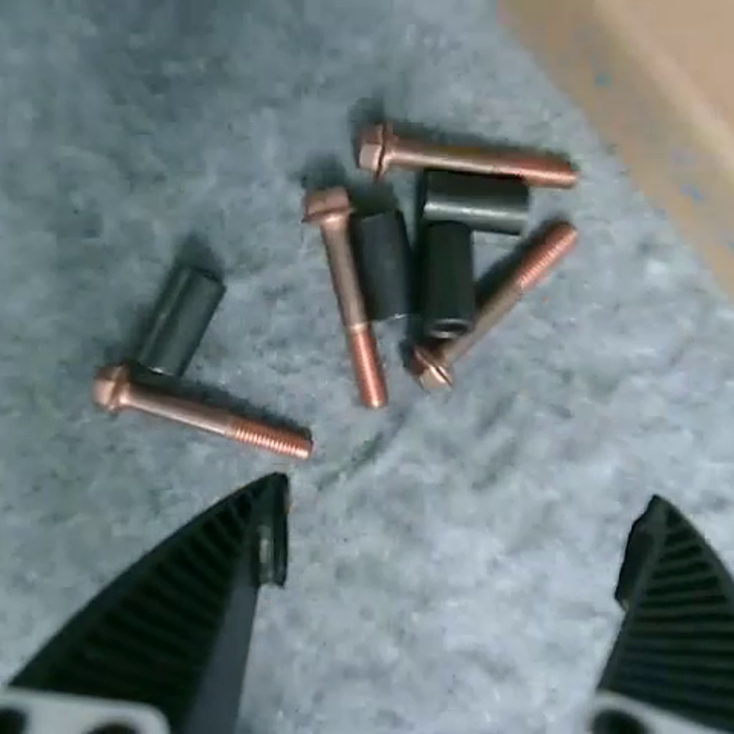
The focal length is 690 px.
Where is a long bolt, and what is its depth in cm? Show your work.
Pixel: (428, 363)
Endpoints: (419, 381), (560, 223)
Span in pixels = sqrt((560 - 419)^2 + (381 - 223)^2) = 212 px
Physical span ≈ 7.2 cm
Distance from the camera = focal length * physical span / span in pixels = 690 * 7.2 / 212 = 23.4 cm
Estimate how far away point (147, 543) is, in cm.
24.2
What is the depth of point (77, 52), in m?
0.23
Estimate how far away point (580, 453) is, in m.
0.24
